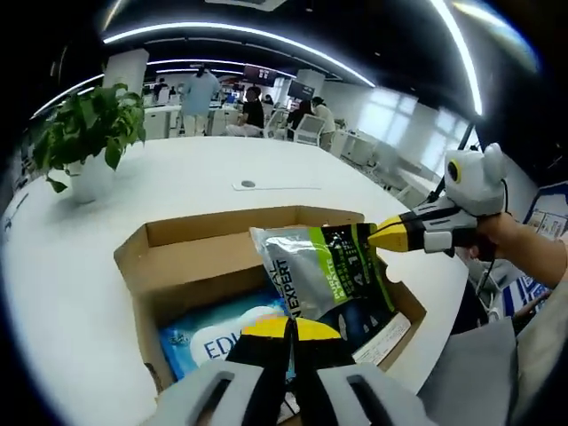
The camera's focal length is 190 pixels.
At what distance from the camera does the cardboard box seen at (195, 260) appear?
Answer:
around 196 mm
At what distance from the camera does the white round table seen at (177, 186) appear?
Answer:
around 401 mm
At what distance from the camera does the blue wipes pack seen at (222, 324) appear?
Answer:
around 172 mm
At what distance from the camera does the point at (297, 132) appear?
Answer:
around 2610 mm
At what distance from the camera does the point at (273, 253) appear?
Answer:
around 142 mm
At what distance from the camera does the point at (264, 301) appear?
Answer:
around 203 mm
